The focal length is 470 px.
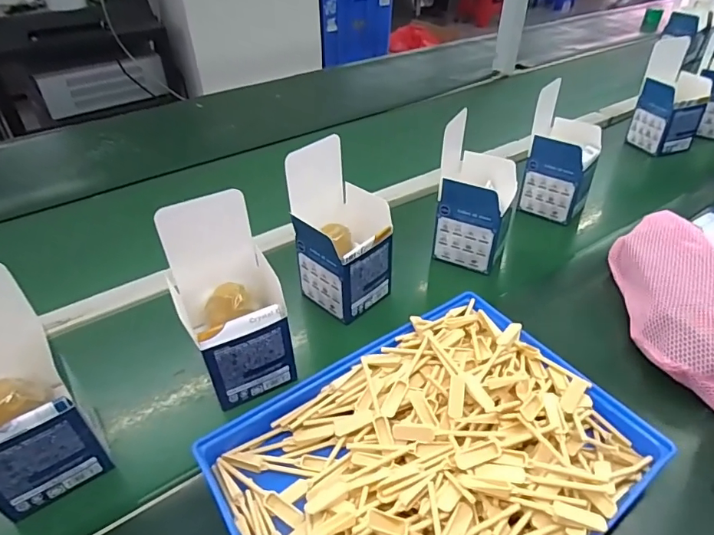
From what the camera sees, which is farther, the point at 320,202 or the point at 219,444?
the point at 320,202

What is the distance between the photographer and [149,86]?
211.1cm

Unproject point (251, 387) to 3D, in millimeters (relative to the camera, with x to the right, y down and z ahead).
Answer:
(-103, 117, 462)

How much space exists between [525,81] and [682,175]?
1.445 ft

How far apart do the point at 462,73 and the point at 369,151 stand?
32.4 centimetres

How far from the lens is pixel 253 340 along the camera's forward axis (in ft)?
1.406

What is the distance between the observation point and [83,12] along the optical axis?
1.980 meters

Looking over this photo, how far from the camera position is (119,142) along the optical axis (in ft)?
3.427

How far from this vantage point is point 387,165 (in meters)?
1.240

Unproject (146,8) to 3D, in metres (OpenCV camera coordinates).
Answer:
(-0.928, -1.147, 2.088)

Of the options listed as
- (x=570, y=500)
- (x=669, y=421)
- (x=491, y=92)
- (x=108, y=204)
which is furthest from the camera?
(x=491, y=92)

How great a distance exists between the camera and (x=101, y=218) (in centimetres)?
79.3

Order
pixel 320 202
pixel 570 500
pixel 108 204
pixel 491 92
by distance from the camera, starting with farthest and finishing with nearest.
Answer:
pixel 491 92 → pixel 108 204 → pixel 320 202 → pixel 570 500

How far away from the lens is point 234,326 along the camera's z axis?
42.0cm

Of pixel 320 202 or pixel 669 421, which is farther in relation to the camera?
pixel 320 202

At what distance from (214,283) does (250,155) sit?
0.607 meters

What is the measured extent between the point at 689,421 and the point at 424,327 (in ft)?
0.840

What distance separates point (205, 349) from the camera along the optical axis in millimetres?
408

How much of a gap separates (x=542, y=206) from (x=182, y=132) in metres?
0.811

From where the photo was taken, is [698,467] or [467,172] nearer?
[698,467]

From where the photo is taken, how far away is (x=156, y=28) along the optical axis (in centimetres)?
214.0

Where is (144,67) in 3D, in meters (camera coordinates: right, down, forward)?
(-0.921, -0.870, 2.051)

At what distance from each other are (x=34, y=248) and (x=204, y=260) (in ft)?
1.429
